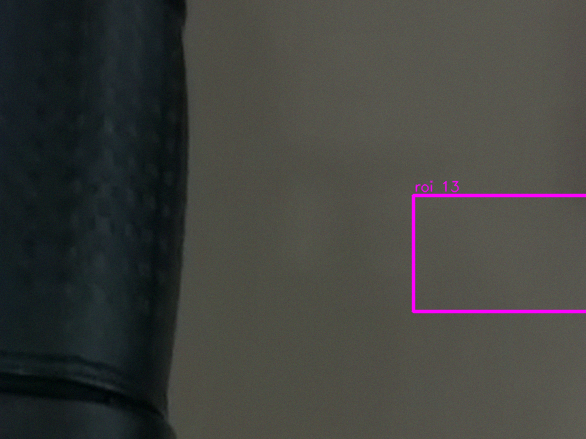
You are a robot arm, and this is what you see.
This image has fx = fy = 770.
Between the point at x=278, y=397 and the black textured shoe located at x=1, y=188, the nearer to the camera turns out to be the black textured shoe located at x=1, y=188.
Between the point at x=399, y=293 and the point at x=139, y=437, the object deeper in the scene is the point at x=399, y=293.
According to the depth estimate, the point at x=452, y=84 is 16.5 in from the camera.
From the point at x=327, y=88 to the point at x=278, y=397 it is 6.6 in.
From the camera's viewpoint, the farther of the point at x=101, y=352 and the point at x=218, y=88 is the point at x=218, y=88.
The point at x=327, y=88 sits 16.2 in from the camera.
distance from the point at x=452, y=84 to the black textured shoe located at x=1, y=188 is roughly 13.6 in
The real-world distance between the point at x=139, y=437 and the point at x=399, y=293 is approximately 12.7 in.
